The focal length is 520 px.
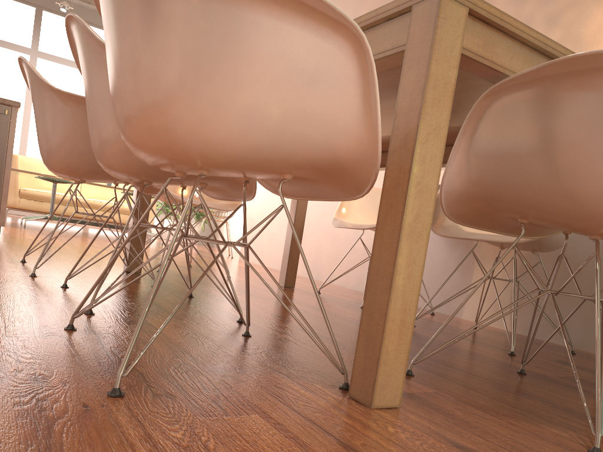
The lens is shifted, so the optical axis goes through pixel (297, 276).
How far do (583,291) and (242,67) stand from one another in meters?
2.12

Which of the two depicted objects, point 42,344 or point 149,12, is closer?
point 149,12

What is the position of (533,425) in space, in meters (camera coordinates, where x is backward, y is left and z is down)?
(-1.06, -0.48, 0.30)

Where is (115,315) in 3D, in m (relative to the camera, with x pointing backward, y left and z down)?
(-1.52, 0.53, 0.11)

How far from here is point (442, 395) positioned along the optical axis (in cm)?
119

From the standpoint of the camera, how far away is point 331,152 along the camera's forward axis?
104cm

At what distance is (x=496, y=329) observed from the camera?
272cm

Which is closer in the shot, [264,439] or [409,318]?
[264,439]

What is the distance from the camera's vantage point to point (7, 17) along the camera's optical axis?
7.50 metres

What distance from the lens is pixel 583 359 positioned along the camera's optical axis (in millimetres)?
2116

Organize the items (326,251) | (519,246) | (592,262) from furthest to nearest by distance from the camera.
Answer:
(326,251) > (592,262) > (519,246)

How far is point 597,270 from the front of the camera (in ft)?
3.56

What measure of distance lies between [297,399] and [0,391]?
1.63 ft

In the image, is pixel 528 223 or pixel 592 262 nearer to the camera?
pixel 528 223

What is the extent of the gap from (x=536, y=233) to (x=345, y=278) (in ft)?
8.06

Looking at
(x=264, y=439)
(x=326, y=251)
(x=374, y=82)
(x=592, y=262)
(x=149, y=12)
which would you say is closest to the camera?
(x=264, y=439)

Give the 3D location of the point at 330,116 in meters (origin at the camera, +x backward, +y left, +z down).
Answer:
(-0.99, -0.06, -0.31)

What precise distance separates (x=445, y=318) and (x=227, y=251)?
4725 millimetres

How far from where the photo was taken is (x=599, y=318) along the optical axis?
1.04 m

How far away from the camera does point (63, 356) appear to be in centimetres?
103

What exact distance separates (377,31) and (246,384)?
797 mm

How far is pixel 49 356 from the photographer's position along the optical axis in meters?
1.01

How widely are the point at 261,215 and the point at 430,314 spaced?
267 cm
